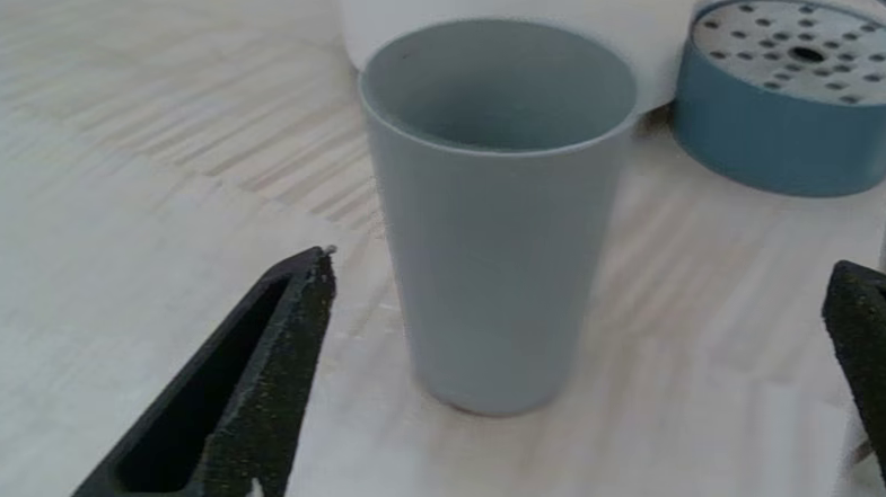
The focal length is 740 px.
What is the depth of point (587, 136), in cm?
22.9
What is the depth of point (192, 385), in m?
0.096
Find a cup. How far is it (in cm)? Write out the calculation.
Location: (498, 97)
Edge pixels: (485, 20), (554, 397)
Size in the image = sqrt((554 - 485)^2 + (397 - 20)^2) = 383 px
Physical size: about 13.0 cm
Depth = focal length * physical size / size in the image = 740 * 13.0 / 383 = 25.1 cm
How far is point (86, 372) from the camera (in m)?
0.279
